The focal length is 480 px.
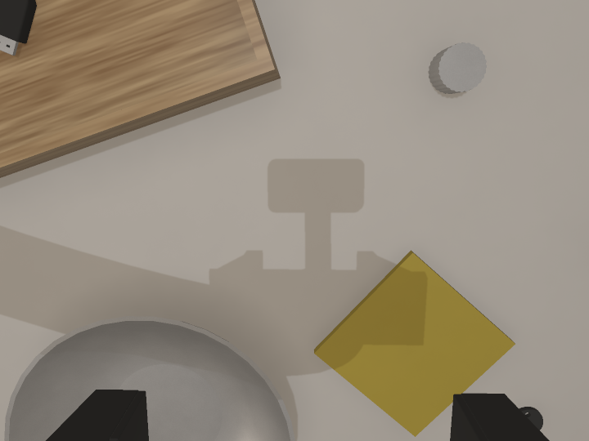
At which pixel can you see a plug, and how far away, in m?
(15, 23), 0.290 m

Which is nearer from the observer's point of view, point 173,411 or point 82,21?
point 82,21

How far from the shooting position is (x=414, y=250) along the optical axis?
12.89 inches

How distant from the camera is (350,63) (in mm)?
303

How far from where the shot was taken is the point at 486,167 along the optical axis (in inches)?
12.39

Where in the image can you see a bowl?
(159, 365)

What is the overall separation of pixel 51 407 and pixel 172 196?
6.68 inches

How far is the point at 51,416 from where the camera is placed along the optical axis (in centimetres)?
33.5

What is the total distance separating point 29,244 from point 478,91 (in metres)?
0.32

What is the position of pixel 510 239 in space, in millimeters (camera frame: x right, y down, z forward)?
(145, 13, 324)

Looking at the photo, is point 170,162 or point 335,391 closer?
point 170,162

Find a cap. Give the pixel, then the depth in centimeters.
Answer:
(457, 69), 27.9 centimeters

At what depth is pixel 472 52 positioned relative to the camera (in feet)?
0.91

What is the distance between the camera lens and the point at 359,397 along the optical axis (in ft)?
1.15

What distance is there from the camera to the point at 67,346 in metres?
0.31

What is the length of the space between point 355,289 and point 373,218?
52 mm

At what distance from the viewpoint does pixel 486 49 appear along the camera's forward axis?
0.982 ft

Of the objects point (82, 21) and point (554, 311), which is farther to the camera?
point (554, 311)

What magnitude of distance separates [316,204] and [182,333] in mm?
124

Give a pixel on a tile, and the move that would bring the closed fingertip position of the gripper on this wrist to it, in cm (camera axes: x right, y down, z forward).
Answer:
[413,345], offset (8.2, 4.6, 24.6)

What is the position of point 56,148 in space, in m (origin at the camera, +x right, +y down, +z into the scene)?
(-0.130, -0.040, 0.263)
